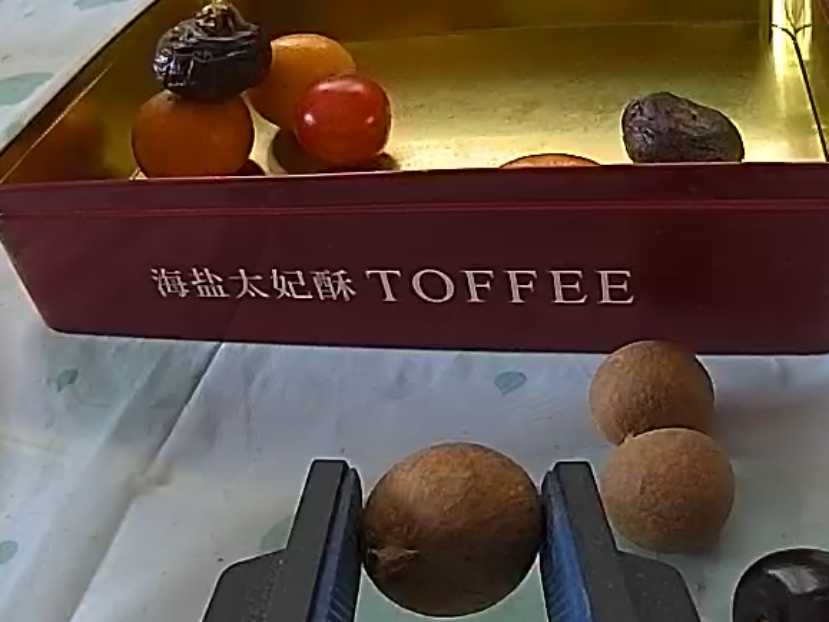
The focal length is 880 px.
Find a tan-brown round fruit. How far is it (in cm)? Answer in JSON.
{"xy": [450, 515], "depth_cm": 10.9}
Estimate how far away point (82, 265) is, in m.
0.225
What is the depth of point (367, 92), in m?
0.274
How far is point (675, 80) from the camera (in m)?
0.297
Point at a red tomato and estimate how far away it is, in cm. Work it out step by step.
Location: (347, 113)
Edges: (295, 121), (390, 121)
Span in pixels = 390 - 295 = 95 px
Actual span ~ 3.0 cm
Distance = focal length * actual span / span in pixels = 880 * 3.0 / 95 = 27.8 cm
